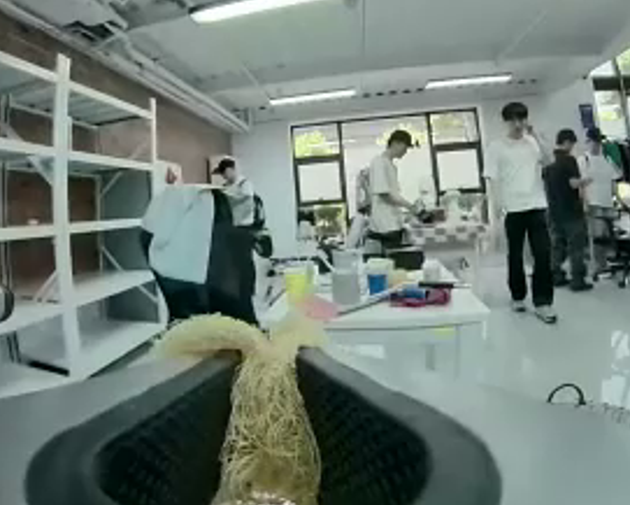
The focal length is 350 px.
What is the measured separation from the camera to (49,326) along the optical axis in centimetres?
209.9

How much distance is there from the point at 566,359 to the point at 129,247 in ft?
10.514

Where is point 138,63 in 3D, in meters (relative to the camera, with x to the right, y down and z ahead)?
(-1.684, -1.754, 2.751)

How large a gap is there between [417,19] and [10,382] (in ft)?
14.553

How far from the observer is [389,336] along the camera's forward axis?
0.924 meters

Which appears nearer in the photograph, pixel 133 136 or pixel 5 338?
pixel 5 338

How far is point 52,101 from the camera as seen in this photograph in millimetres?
1812

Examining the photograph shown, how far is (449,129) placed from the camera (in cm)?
515.9

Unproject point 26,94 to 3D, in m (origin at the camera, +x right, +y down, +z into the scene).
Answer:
(-1.801, -0.913, 1.604)

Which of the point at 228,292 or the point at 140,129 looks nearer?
the point at 228,292

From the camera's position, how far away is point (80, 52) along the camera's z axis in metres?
2.261

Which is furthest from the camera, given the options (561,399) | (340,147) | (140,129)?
(340,147)

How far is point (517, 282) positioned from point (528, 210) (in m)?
0.635

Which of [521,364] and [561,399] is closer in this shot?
[561,399]

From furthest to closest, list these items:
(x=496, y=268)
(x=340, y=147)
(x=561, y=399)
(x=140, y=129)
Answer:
(x=340, y=147) → (x=496, y=268) → (x=140, y=129) → (x=561, y=399)

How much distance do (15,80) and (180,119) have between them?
285.1 cm

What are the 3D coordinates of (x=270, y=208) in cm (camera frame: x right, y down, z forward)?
(-67.8, -67.1, 535.3)

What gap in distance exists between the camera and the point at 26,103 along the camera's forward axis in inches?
69.57

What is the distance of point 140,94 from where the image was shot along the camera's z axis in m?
3.195

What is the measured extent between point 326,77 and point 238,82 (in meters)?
1.180

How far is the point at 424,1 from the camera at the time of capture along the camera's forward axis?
2.698 m

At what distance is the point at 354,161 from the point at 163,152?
2754mm

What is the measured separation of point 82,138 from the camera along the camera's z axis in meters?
2.430
